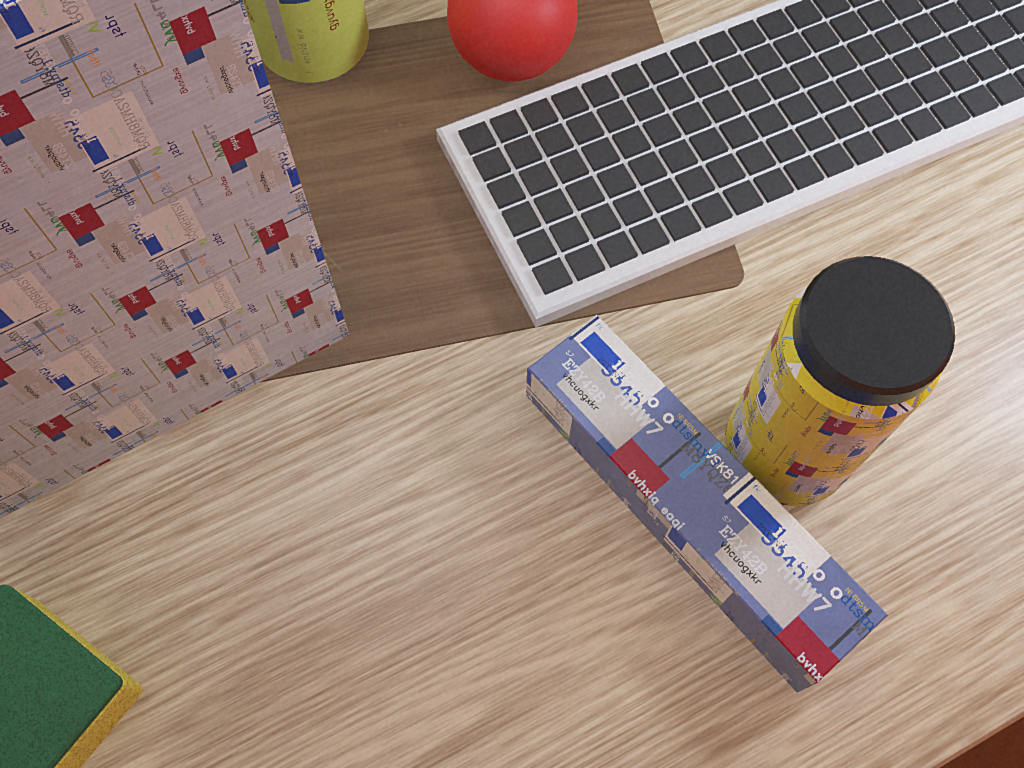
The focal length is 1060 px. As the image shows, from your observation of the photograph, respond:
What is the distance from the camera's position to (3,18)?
0.29m

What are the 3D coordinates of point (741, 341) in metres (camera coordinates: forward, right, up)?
(0.555, 0.121, 0.022)

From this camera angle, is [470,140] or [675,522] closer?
[675,522]

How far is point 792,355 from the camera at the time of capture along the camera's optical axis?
0.41 meters

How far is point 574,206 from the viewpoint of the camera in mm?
568

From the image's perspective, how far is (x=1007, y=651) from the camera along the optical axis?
1.618 feet

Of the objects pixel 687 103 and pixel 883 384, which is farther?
pixel 687 103

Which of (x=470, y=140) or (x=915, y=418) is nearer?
(x=915, y=418)

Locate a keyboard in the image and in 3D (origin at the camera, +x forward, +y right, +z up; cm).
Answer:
(729,136), at (58.2, 12.0, 13.6)

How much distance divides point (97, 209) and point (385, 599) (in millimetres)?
226

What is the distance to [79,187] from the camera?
0.36 meters

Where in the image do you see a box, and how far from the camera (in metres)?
[702, 505], 0.482 metres

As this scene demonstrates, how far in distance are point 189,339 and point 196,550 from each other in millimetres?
107

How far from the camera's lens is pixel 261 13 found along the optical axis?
565 millimetres

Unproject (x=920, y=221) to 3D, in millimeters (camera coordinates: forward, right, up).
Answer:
(584, 226, 90)

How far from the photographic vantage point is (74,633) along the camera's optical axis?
482mm

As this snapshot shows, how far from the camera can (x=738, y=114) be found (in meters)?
0.59

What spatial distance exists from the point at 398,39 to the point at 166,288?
0.27 meters

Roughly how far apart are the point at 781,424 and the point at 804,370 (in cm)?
4.2
